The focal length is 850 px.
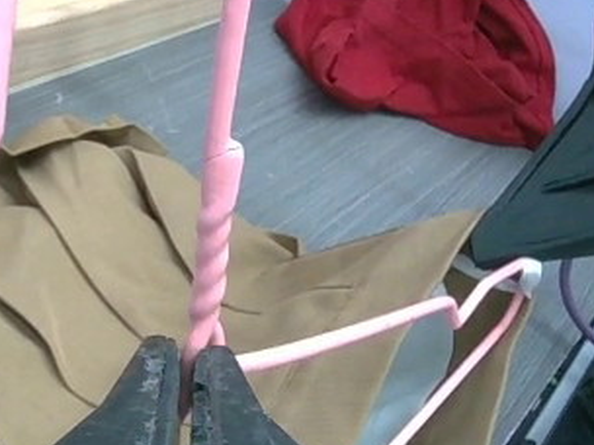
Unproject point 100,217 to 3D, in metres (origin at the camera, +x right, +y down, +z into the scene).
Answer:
(-0.114, -0.003, 0.477)

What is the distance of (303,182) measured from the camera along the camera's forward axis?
64.2 cm

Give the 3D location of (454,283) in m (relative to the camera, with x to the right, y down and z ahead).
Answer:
(0.062, 0.025, 0.350)

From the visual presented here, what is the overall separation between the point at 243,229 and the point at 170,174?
5.7cm

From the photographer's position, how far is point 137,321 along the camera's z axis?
45.3 cm

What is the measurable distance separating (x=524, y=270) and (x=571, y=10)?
1.664ft

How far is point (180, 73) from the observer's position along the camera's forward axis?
0.703 m

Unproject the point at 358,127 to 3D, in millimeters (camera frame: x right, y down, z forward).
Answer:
(49, -79, 729)

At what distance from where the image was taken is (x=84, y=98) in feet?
2.075

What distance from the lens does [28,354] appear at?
41.1 centimetres

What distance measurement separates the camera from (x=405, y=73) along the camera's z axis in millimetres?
763

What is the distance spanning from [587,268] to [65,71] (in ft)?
1.405

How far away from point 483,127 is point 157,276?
0.399m

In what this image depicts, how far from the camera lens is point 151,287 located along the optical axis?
46.9cm

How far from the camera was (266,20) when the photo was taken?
828mm

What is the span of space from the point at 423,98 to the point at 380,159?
94 mm

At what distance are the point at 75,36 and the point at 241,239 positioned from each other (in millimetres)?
238

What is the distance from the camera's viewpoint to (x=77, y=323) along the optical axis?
439 millimetres
